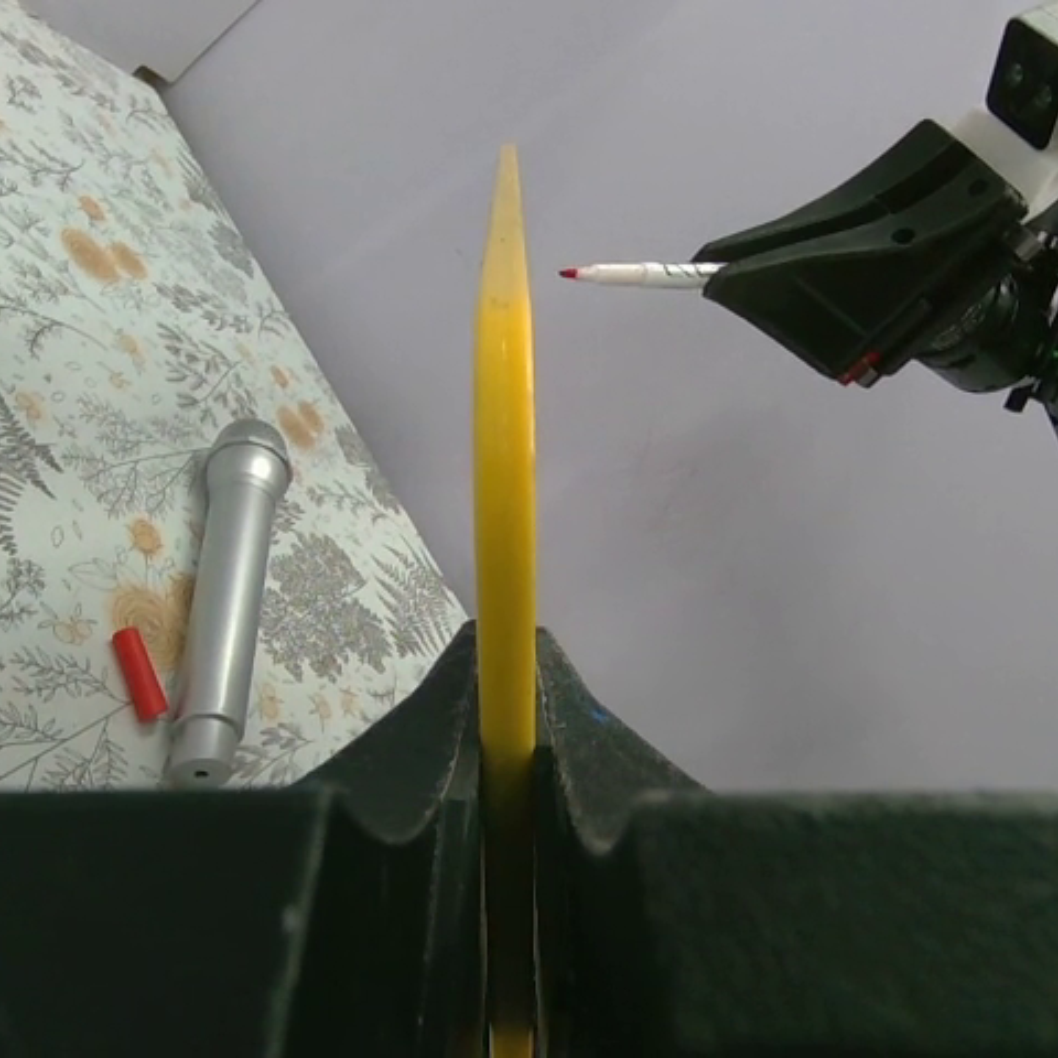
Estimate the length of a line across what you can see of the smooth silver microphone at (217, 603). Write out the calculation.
Real size: about 3.2 cm
Edge pixels: (193, 600), (261, 609)
Apparent size = sqrt((261 - 193)^2 + (609 - 600)^2) = 69 px
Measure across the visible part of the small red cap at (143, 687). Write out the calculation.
Real size: about 4.4 cm
Edge pixels: (121, 629), (156, 720)
Apparent size = sqrt((156 - 121)^2 + (720 - 629)^2) = 97 px
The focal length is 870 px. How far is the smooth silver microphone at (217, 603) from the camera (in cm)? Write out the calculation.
Distance from the camera = focal length * real size / apparent size = 870 * 3.2 / 69 = 40.3 cm
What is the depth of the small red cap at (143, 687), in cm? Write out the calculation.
Distance from the camera = focal length * real size / apparent size = 870 * 4.4 / 97 = 39.5 cm
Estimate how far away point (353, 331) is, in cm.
78.4
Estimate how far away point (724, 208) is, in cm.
71.0
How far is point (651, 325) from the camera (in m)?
0.73
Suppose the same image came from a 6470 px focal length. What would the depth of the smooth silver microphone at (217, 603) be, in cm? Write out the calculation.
Distance from the camera = focal length * real size / apparent size = 6470 * 3.2 / 69 = 300.1 cm
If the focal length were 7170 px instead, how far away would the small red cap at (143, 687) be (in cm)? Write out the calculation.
Distance from the camera = focal length * real size / apparent size = 7170 * 4.4 / 97 = 325.2 cm
